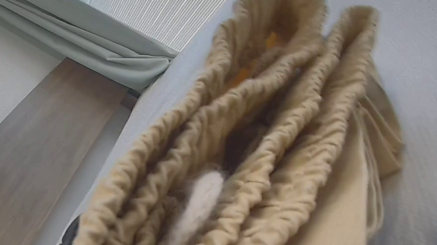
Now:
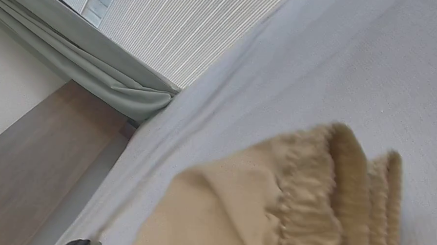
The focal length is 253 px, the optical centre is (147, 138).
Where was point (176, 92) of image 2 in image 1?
[174, 56]
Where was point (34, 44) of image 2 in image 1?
[26, 28]
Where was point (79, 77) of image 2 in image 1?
[74, 54]
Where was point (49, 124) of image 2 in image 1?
[50, 106]
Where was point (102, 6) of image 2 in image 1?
out of view
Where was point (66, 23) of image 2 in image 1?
[54, 3]
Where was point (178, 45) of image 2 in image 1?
[171, 11]
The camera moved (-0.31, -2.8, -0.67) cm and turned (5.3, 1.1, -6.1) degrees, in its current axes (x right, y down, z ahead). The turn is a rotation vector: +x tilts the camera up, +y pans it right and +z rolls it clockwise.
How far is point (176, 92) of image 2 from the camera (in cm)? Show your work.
Same point in image 1: (174, 56)
Lens distortion: small
Corrected for the turn = (174, 56) rotated by (-5.3, -1.1, 6.1) degrees = (176, 84)
Parallax in y = 84 - 92 = -8 px, too small to triangulate
Depth ≈ 120.4 cm
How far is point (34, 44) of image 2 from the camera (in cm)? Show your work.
Same point in image 1: (26, 28)
Lens distortion: too large to triangulate
Depth ≈ 121.6 cm
